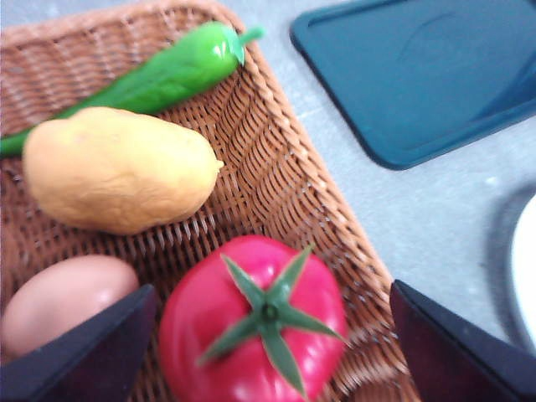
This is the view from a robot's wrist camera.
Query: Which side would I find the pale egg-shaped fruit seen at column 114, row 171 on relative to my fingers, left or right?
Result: left
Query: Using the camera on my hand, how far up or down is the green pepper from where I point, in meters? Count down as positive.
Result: -0.066
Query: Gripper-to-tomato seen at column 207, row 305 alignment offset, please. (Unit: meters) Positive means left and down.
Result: (+0.027, +0.020)
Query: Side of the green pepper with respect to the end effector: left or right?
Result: left
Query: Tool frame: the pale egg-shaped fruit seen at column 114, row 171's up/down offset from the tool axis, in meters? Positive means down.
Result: -0.021
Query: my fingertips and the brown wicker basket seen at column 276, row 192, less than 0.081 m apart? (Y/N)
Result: N
